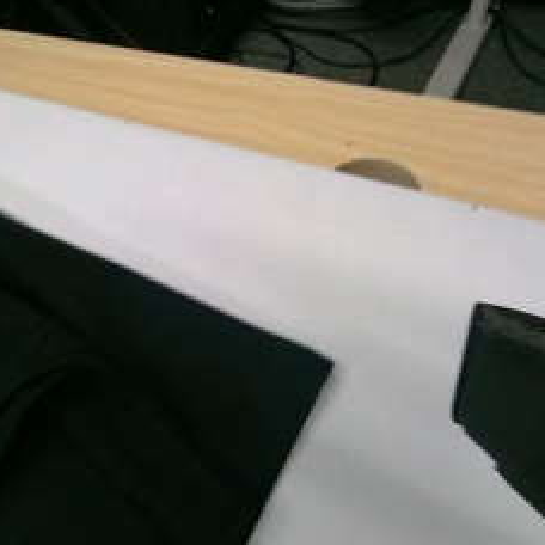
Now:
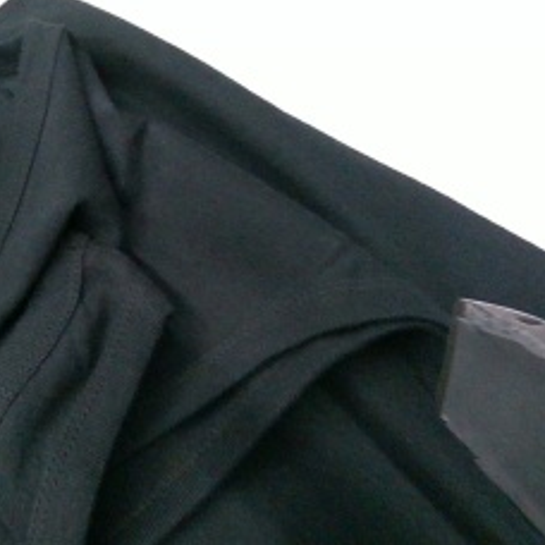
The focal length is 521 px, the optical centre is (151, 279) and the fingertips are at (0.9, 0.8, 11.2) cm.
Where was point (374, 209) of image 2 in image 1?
[74, 289]
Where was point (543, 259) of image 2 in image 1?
[194, 305]
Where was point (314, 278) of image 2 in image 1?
[21, 348]
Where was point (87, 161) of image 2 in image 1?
out of view
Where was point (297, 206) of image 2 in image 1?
[11, 297]
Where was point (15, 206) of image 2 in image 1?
out of view
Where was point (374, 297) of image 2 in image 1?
[53, 355]
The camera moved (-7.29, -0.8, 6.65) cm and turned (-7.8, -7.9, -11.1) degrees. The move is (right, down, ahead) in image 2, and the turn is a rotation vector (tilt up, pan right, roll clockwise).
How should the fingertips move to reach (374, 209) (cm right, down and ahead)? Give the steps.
Same point in image 1: (74, 289)
Lens distortion: small
Without the rotation = (74, 289) rotated by (7.8, 7.9, 11.1) degrees = (152, 210)
Parallax in x = 152 − 374 = -222 px
Pixels from centre = 152 − 151 = 1 px
Depth = (focal length × move right − pixels from centre × move ahead) / parallax = (521 × (-7.29) − 1 × 6.65) / (-222) = (-3798.09 − 6.65) / (-222) = -3804.74 / (-222) = 17.1 cm
Right of the camera = (x − centre x) × depth / focal length = (374 − 151) × 17.1 / 521 = 7.3 cm
Down from the camera = (y − centre y) × depth / focal length = (209 − 279) × 17.1 / 521 = -2.3 cm
From the fingertips = (right, down, depth) − fingertips = (7.3, -2.3, 17.1) − (0.9, 0.8, 11.2) = (6.4, -3.1, 5.9) cm
Would closing now pinch that exact spot? no
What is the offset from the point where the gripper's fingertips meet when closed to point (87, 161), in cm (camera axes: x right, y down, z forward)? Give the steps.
Same point in image 1: out of view, so can't triangulate
Estimated depth ≈ 18.0 cm
Right of the camera = (x − centre x) × depth / focal length = (87 − 151) × 18.0 / 521 = -2.2 cm
Down from the camera = (y − centre y) × depth / focal length = (161 − 279) × 18.0 / 521 = -4.1 cm
From the fingertips = (right, down, depth) − fingertips = (-2.2, -4.1, 18.0) − (0.9, 0.8, 11.2) = (-3.1, -4.9, 6.8) cm
Would closing now pinch that exact spot? no
